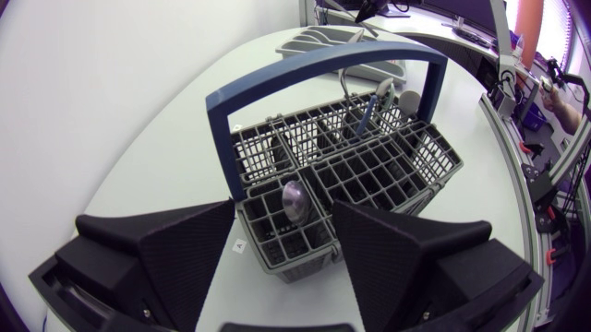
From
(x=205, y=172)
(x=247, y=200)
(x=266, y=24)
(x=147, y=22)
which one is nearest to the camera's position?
(x=247, y=200)

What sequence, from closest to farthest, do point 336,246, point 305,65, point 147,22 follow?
point 305,65, point 336,246, point 147,22

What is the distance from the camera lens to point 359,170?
0.590 ft

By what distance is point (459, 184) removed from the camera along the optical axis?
26.7 cm

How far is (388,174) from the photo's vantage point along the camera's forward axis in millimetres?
165

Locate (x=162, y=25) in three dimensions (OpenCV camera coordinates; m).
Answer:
(-0.343, -0.348, 0.429)

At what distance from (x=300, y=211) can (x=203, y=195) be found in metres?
0.225

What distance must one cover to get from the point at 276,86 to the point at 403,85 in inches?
19.72

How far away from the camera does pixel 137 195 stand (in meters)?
0.313

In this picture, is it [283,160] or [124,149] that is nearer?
[283,160]

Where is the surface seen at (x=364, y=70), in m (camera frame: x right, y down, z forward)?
(0.192, -0.199, 0.468)

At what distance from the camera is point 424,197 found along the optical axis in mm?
152

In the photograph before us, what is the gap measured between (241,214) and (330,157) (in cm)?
8.9

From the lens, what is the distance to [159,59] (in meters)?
0.459

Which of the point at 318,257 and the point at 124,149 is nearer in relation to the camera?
the point at 318,257

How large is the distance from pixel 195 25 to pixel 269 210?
65.7cm

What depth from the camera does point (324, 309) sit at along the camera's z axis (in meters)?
0.187

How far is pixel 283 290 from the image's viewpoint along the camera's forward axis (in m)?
0.208

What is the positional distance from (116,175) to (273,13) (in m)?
1.102

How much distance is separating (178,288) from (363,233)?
7.0cm

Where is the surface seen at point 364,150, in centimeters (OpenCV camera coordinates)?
(7.2, 0.0, 18.4)

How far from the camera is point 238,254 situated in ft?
0.794

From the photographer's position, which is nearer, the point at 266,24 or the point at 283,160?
the point at 283,160
